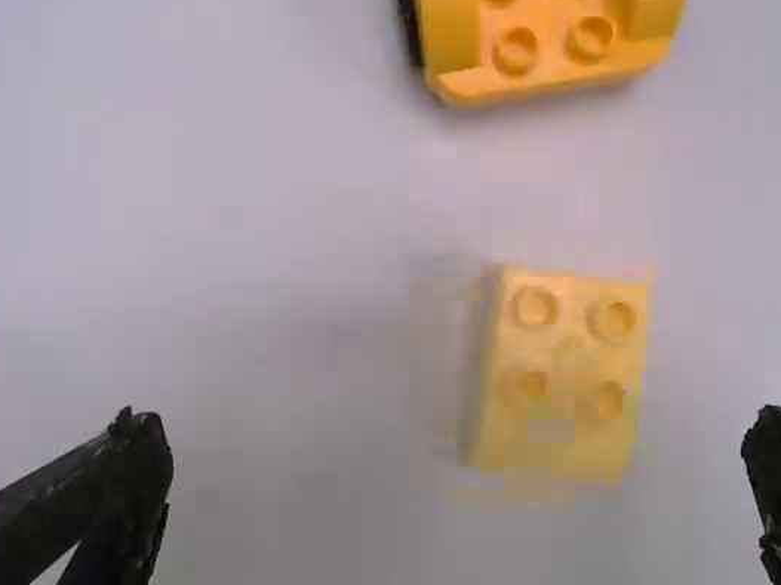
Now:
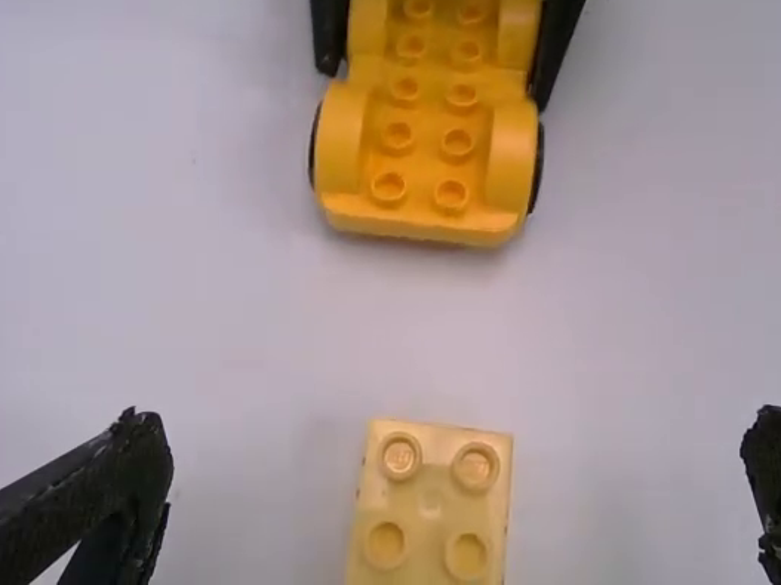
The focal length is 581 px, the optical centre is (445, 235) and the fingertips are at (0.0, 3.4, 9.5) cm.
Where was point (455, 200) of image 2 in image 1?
[599, 42]
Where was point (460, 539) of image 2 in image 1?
[598, 387]
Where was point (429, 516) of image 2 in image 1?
[566, 365]
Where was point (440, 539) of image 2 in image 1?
[579, 387]
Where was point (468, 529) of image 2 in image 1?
[607, 377]
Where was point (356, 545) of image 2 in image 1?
[494, 392]
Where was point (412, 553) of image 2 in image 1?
[551, 400]
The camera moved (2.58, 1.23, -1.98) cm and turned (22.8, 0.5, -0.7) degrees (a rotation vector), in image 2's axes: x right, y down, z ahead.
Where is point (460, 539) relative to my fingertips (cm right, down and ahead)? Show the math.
Match in image 1: (598, 387)
Lens distortion: small
Without the rotation = (598, 387) rotated by (-22.8, -0.5, 0.7) degrees = (622, 682)
Shift in x = 622 − 460 = 162 px
Pixels from centre = 622 − 445 = 177 px
Depth = (focal length × move right − pixels from centre × move ahead) ÷ shift = (581 × 2.58 − 177 × (-1.98)) ÷ 162 = (1498.98 − (-350.46)) ÷ 162 = 1849.44 ÷ 162 = 11.4 cm
Right of the camera = (x − centre x) × depth ÷ focal length = (460 − 445) × 11.4 ÷ 581 = 0.3 cm
Down from the camera = (y − centre y) × depth ÷ focal length = (539 − 235) × 11.4 ÷ 581 = 6.0 cm
From the fingertips = (right, down, depth) − fingertips = (0.3, 6.0, 11.4) − (0.0, 3.4, 9.5) = (0.3, 2.6, 1.9) cm
Is that point where the fingertips would close? no
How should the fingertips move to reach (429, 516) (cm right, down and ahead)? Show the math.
Match in image 1: (566, 365)
Lens distortion: small
Without the rotation = (566, 365) rotated by (-22.8, -0.5, 0.7) degrees = (581, 649)
Shift in x = 581 − 429 = 152 px
Pixels from centre = 581 − 445 = 136 px
Depth = (focal length × move right − pixels from centre × move ahead) ÷ shift = (581 × 2.58 − 136 × (-1.98)) ÷ 152 = (1498.98 − (-269.28)) ÷ 152 = 1768.26 ÷ 152 = 11.6 cm
Right of the camera = (x − centre x) × depth ÷ focal length = (429 − 445) × 11.6 ÷ 581 = -0.3 cm
Down from the camera = (y − centre y) × depth ÷ focal length = (516 − 235) × 11.6 ÷ 581 = 5.6 cm
From the fingertips = (right, down, depth) − fingertips = (-0.3, 5.6, 11.6) − (0.0, 3.4, 9.5) = (-0.3, 2.2, 2.1) cm
Is that point where the fingertips would close? no
